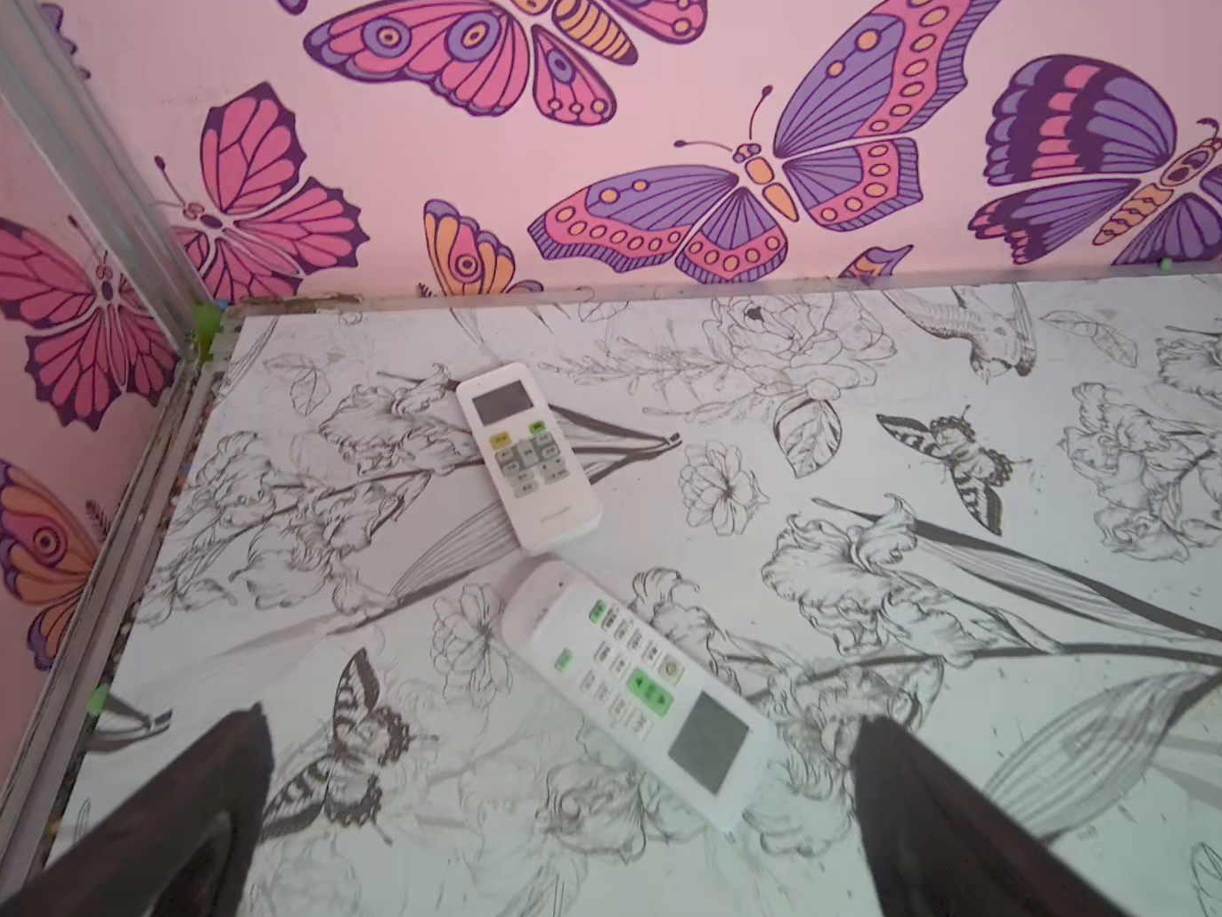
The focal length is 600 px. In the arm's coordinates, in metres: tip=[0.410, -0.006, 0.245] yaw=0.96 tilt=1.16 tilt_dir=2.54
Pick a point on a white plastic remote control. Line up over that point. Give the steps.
White plastic remote control: at (647, 693)
Spot straight below the gripper: (567, 877)
Gap right in the picture ≈ 0.042 m
Gap up in the picture ≈ 0.069 m
Picture right, in the arm's axes = (cos(yaw), sin(yaw)) = (cos(0.96), sin(0.96)) = (0.574, 0.819)
Picture up, in the arm's axes = (-sin(yaw), cos(yaw)) = (-0.819, 0.574)
Move = gap right × picture right + gap up × picture up = 0.042 × (0.574, 0.819) + 0.069 × (-0.819, 0.574) = (-0.032, 0.074) m
Target = tip + move = (0.410, -0.006) + (-0.032, 0.074) = (0.378, 0.068) m
Length of the move = √((-0.032)² + 0.074²) = 0.081 m
Already lined up (within 0.02 m)? 0.081 ≥ 0.02, so no
